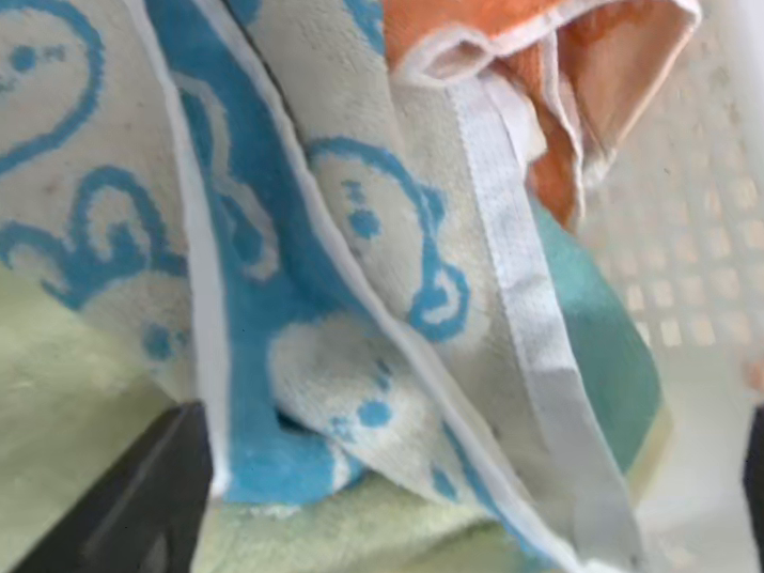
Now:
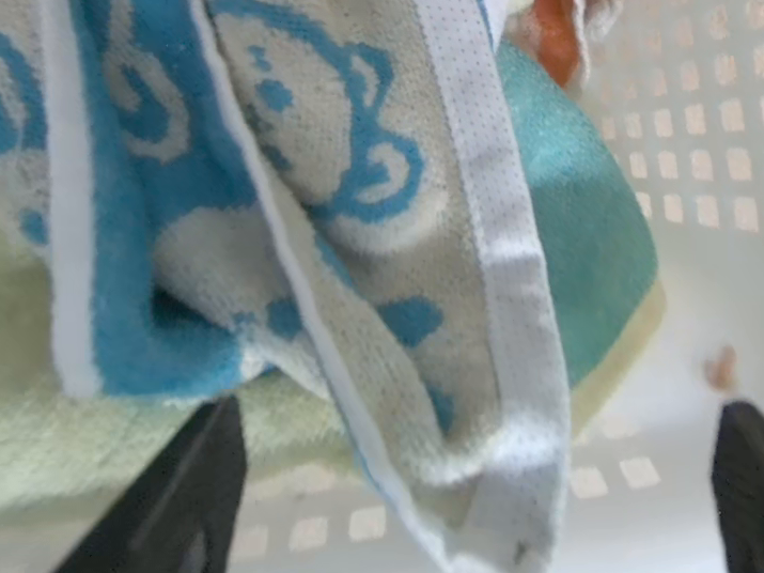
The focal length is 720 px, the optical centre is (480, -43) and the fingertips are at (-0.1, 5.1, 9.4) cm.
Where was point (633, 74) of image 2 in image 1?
[624, 215]
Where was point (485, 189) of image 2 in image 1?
[525, 312]
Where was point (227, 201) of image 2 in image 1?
[316, 316]
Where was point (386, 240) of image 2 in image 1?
[445, 358]
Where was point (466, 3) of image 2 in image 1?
[502, 149]
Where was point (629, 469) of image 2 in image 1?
[672, 555]
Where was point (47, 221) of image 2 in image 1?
[188, 329]
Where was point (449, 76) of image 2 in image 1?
[490, 212]
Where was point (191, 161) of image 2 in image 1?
[281, 281]
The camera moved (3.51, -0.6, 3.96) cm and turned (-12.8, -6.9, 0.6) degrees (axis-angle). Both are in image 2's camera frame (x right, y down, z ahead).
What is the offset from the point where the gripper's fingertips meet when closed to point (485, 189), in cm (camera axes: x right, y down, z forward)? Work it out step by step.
In image 1: (525, 312)
Lens distortion: small
With the camera's turn undone = (525, 312) rotated by (12.8, 6.9, -0.6) degrees = (609, 132)
Parallax in x = 609 - 485 = 124 px
Pixels from centre = 609 - 480 = 129 px
Depth = (focal length · move right - pixels from centre · move ahead) / parallax = (720 · 3.51 - 129 · 3.96) / 124 = (2527.2 - 510.84) / 124 = 2016.36 / 124 = 16.3 cm
Right of the camera ≈ 0.1 cm
Down from the camera ≈ 4.9 cm
Offset = (right, down, depth) - fingertips = (0.1, 4.9, 16.3) - (-0.1, 5.1, 9.4) = (0.2, -0.2, 6.9) cm
Is that point where the fingertips would close? no
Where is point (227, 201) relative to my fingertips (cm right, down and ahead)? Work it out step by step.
In image 1: (316, 316)
Lens distortion: small
With the camera's turn undone = (316, 316) rotated by (12.8, 6.9, -0.6) degrees = (417, 129)
Parallax in x = 417 - 227 = 190 px
Pixels from centre = 417 - 480 = -63 px
Depth = (focal length · move right - pixels from centre · move ahead) / parallax = (720 · 3.51 - (-63) · 3.96) / 190 = (2527.2 - (-249.48)) / 190 = 2776.68 / 190 = 14.6 cm
Right of the camera ≈ -5.1 cm
Down from the camera ≈ 4.6 cm
Offset = (right, down, depth) - fingertips = (-5.1, 4.6, 14.6) - (-0.1, 5.1, 9.4) = (-5.0, -0.5, 5.2) cm
Is that point where the fingertips would close? no
